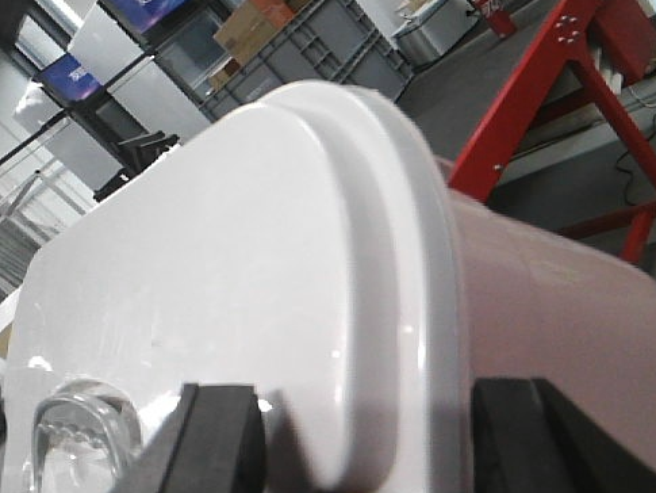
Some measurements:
Operator: Point (390, 476) is how far from the camera in cm?
Robot: I'd say 10.6 cm.
Operator: I want to know how far point (231, 431) is from the camera. Answer in cm.
Robot: The depth is 9.7 cm.
Operator: Does point (261, 413) fall at a range of less than 7 cm from the camera?
Robot: No
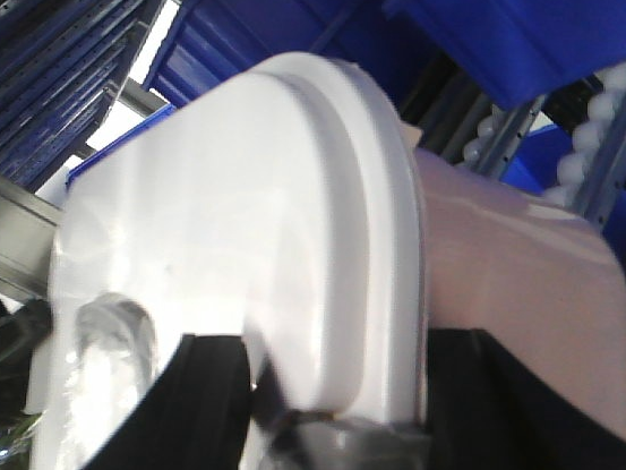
Operator: Point (517, 263) is how far from the camera in cm?
Robot: I'd say 16.5 cm.
Operator: I want to know how far point (619, 442) is from the camera. Answer in cm.
Robot: The depth is 7.4 cm.
Operator: Does point (350, 275) fall at a range of less than 5 cm from the camera?
Robot: No
